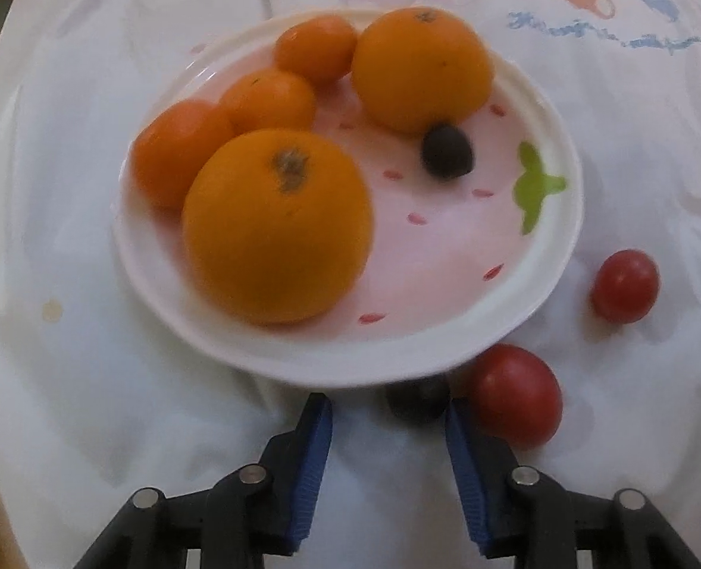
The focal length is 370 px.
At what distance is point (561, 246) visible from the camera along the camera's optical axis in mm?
119

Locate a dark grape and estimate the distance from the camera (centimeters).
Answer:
[418,400], 11.3 centimeters

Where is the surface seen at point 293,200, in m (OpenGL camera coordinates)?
(-0.015, 0.022, -0.092)

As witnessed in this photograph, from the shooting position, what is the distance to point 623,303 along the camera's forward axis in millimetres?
115

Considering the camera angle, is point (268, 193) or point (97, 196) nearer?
point (268, 193)

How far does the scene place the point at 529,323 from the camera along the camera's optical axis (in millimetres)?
129

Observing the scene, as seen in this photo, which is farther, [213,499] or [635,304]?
[635,304]

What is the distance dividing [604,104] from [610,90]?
0.020 metres

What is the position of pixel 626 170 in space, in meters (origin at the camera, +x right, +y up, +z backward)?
(0.142, 0.064, -0.145)

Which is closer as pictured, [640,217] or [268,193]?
[268,193]

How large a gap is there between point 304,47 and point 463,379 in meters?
0.158

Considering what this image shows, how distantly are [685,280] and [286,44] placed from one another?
227mm

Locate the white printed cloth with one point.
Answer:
(683, 128)

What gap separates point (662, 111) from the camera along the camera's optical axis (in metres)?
0.160

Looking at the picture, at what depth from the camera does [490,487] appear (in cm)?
6.8

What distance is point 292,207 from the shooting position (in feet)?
0.303

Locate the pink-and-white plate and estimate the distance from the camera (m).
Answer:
(554, 265), 0.116 m

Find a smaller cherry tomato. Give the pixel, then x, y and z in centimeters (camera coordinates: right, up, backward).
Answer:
[622,286], at (10.6, 0.1, -11.5)

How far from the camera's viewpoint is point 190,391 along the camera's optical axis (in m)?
0.119

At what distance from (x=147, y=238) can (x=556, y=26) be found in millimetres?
280

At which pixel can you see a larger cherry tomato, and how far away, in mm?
(516, 393), 103 mm

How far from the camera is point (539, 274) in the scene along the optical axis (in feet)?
0.382
